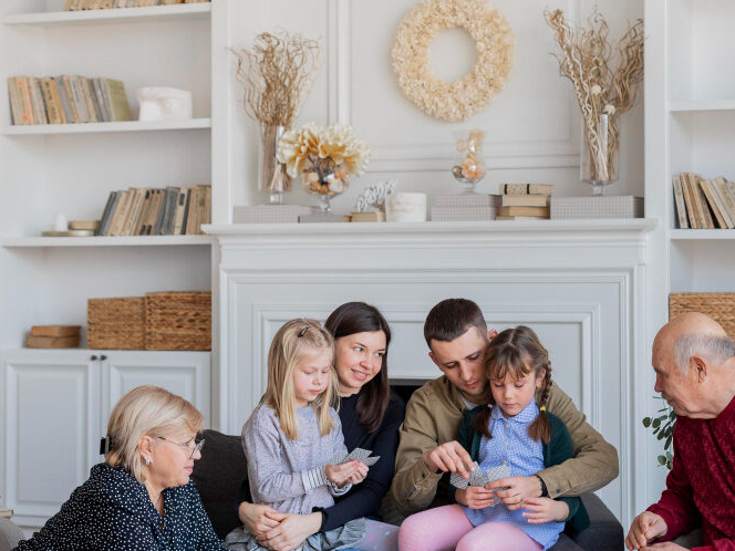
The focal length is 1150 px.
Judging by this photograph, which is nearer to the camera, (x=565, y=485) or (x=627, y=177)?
(x=565, y=485)

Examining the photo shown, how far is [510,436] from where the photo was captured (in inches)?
115

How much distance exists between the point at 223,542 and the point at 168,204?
2.42m

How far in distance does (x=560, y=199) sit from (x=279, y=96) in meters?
1.24

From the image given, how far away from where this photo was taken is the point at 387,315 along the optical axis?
4426mm

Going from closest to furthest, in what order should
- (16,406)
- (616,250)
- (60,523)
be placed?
(60,523) → (616,250) → (16,406)

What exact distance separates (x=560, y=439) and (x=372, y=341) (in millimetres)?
558

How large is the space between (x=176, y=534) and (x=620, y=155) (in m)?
2.64

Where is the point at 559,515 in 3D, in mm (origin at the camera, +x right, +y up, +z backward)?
(467, -583, -2778)

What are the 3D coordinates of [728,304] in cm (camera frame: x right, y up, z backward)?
(132, -11, -416)

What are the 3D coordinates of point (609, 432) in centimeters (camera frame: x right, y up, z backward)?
(88, -57, -415)

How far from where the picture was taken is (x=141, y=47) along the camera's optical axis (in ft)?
17.3

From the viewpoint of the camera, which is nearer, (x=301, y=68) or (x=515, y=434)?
(x=515, y=434)

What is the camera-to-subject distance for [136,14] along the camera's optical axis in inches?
195

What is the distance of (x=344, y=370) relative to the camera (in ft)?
10.2

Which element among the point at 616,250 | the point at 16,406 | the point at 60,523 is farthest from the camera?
the point at 16,406

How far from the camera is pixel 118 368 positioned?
493cm

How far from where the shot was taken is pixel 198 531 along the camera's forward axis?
2636mm

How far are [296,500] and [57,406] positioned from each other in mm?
2435

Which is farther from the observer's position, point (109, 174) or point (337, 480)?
point (109, 174)

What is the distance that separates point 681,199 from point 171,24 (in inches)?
94.6

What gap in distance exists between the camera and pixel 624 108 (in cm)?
437

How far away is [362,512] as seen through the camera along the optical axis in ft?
9.68
